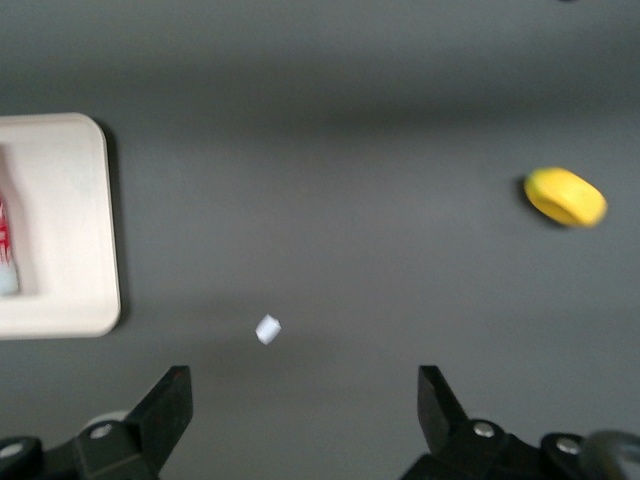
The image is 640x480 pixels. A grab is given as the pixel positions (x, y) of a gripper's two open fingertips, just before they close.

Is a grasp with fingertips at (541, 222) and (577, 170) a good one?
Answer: Yes

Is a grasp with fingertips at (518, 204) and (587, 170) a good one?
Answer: Yes

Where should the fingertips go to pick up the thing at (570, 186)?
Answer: [[541, 218], [577, 173]]

